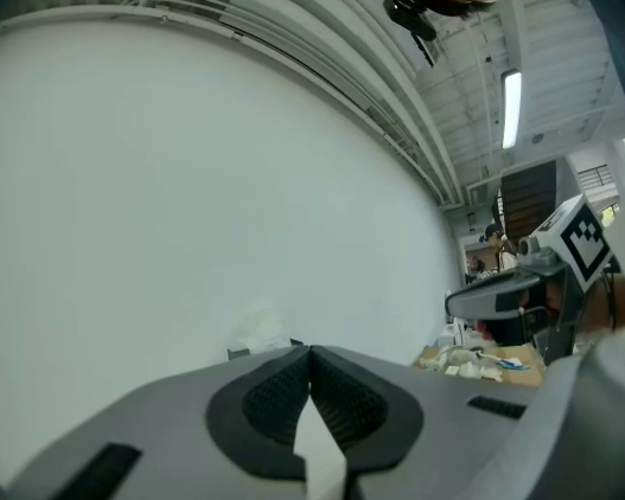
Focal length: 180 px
Query: Please report the distance between the lens and pixel (401, 126).
Result: About 138.7 cm from the camera.
Query: How far is pixel (280, 167) away from pixel (369, 276)?
Result: About 61.4 cm apart.
Query: What's the 3D distance pixel (394, 268) to pixel (401, 126)?
Result: Roughly 134.3 cm.
Query: What distance separates pixel (281, 113) from the camera?
Result: Close to 71.4 cm.
Query: pixel (298, 282) further than 36 cm from cam
Result: Yes.
